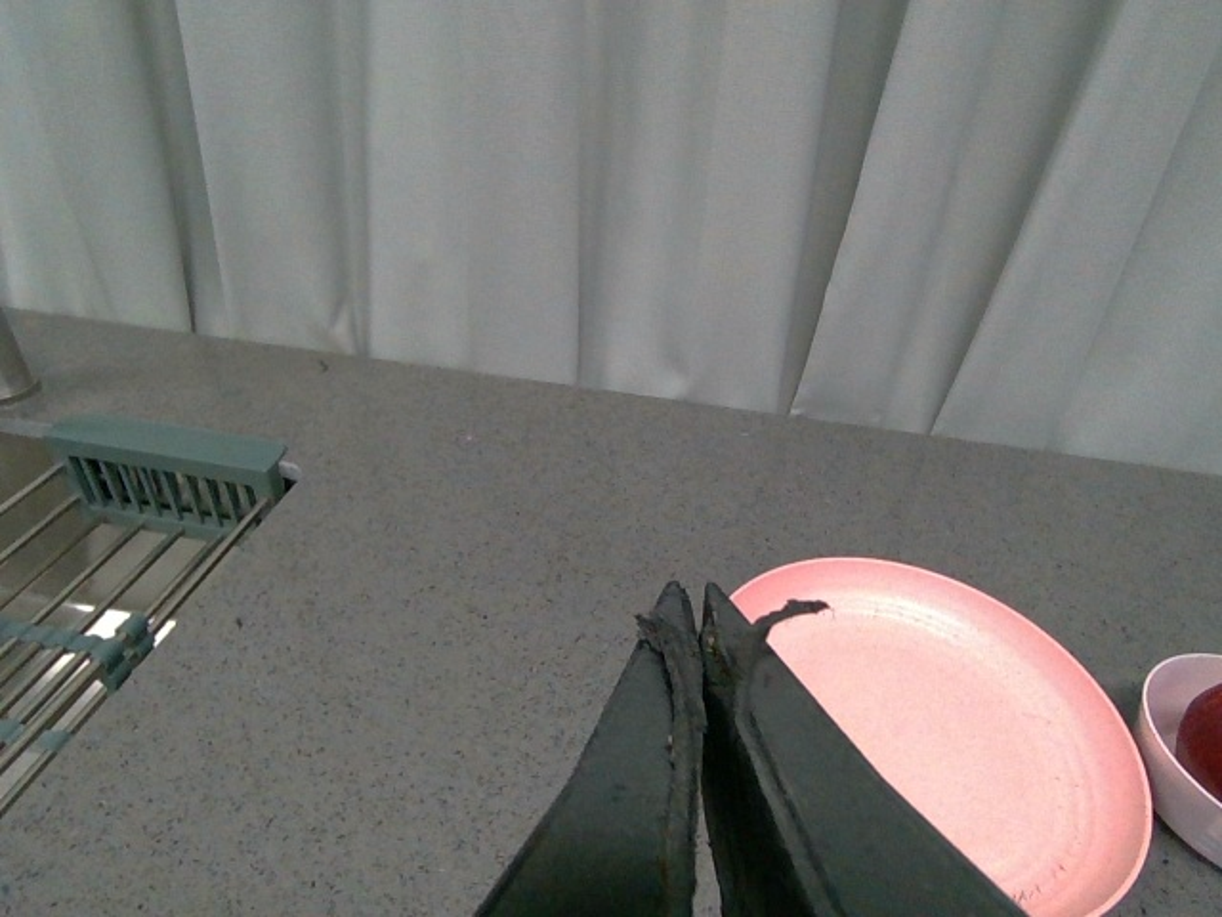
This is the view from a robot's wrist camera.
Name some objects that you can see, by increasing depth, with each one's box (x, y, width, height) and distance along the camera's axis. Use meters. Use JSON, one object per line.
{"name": "dark red fruit", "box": [1176, 684, 46, 118], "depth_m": 0.379}
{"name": "white bowl", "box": [1134, 653, 88, 214], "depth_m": 0.415}
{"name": "pink plate", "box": [731, 558, 422, 359], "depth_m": 0.430}
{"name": "gray curtain", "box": [0, 0, 1222, 472], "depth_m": 0.580}
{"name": "metal dish rack", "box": [0, 418, 286, 398], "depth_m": 0.629}

